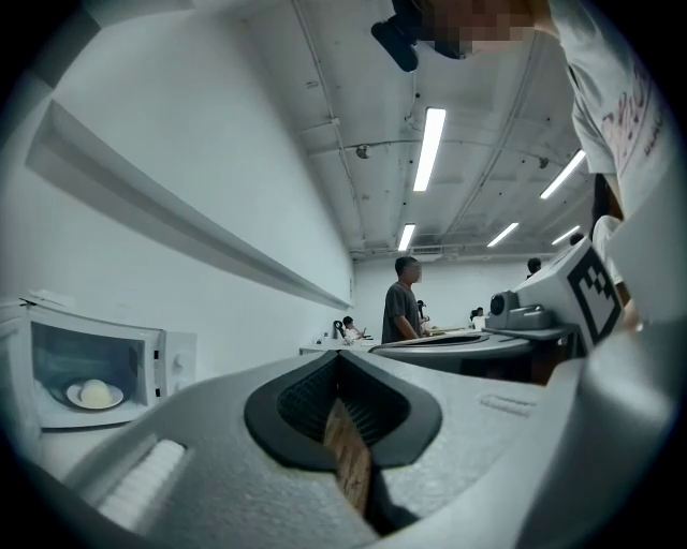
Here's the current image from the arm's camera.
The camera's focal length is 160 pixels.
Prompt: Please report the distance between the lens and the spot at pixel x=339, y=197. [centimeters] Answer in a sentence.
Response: Along the camera's viewing axis, the spot at pixel x=339, y=197 is 268.2 cm out.

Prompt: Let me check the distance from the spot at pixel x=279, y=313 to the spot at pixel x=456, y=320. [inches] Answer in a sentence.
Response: From the spot at pixel x=279, y=313 to the spot at pixel x=456, y=320 it is 184.8 in.

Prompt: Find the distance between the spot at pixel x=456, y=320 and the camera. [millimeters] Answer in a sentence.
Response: The spot at pixel x=456, y=320 appears at a camera distance of 3932 mm.

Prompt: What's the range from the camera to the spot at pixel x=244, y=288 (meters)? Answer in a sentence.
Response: The camera sees the spot at pixel x=244, y=288 at a depth of 1.001 m.

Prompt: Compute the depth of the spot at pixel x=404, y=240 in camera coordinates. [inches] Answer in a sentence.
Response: The camera sees the spot at pixel x=404, y=240 at a depth of 136.5 in.

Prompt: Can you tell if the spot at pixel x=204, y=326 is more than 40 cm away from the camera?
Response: yes

